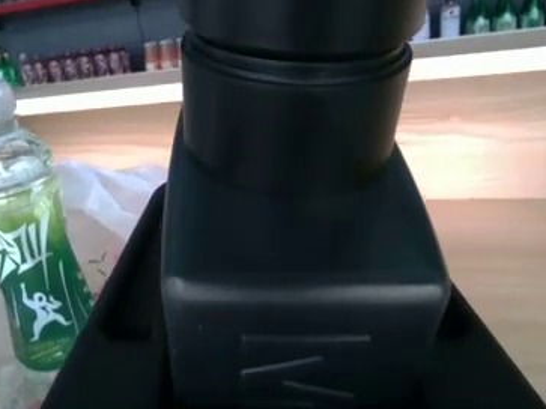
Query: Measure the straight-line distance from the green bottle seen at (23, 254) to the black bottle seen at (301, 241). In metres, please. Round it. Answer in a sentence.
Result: The estimated distance from the black bottle seen at (301, 241) to the green bottle seen at (23, 254) is 0.32 m.
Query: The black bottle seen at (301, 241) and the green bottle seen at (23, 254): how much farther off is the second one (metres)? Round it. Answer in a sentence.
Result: The depth of the green bottle seen at (23, 254) minus the depth of the black bottle seen at (301, 241) comes out to 0.26 m.
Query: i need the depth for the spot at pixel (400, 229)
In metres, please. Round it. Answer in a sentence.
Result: The camera depth at the spot at pixel (400, 229) is 0.07 m.
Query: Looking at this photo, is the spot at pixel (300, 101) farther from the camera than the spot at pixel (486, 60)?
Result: No
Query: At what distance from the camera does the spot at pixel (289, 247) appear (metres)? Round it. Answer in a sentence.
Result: The z-distance from the camera to the spot at pixel (289, 247) is 0.07 m.
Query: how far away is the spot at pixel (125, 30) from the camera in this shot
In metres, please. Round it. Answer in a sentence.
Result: The camera is separated from the spot at pixel (125, 30) by 1.98 m.
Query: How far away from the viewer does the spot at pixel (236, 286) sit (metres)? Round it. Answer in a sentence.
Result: Measured from the camera, the spot at pixel (236, 286) is 0.06 m away.
